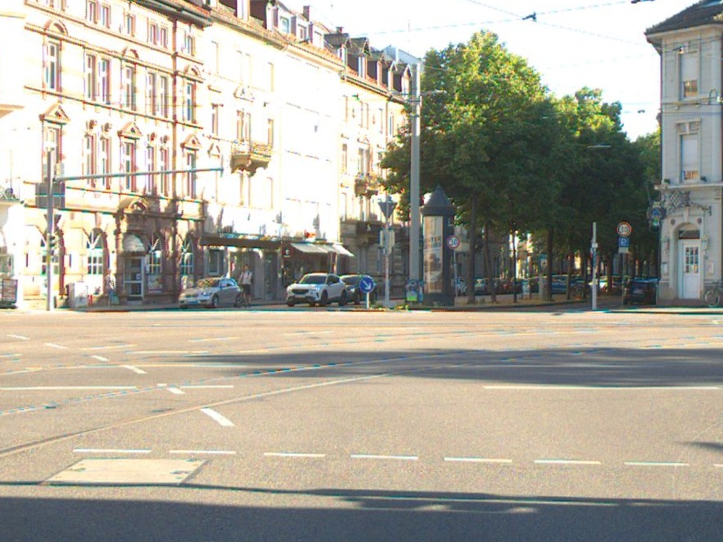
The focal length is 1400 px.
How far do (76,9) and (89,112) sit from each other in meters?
4.57

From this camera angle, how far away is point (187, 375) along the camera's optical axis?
18.0 meters

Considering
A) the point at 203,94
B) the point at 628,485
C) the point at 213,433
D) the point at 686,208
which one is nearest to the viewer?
the point at 628,485

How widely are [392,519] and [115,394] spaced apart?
25.4 ft

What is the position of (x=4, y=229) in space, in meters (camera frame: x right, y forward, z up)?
(-14.80, 59.08, 1.65)

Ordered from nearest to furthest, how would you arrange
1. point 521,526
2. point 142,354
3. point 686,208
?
point 521,526 < point 142,354 < point 686,208

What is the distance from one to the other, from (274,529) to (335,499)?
1.02 meters

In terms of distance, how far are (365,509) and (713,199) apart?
50.9 m

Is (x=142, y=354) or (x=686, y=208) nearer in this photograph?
(x=142, y=354)

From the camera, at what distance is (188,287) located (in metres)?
75.6

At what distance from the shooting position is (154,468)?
9806mm

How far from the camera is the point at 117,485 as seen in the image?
910 cm

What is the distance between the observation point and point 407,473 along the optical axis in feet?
32.2

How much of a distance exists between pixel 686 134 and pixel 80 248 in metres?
27.4

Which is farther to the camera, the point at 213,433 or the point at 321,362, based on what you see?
the point at 321,362

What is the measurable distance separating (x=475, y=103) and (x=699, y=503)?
195ft

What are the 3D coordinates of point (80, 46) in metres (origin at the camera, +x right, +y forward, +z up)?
(-12.74, 64.23, 9.71)

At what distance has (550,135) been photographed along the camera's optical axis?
227ft

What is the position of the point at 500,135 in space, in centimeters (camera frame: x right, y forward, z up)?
(684, 6852, 634)

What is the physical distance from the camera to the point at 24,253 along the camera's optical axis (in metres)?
59.6

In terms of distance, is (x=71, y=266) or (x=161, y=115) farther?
(x=161, y=115)

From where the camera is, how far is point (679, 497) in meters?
9.03

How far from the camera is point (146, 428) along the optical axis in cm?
1215
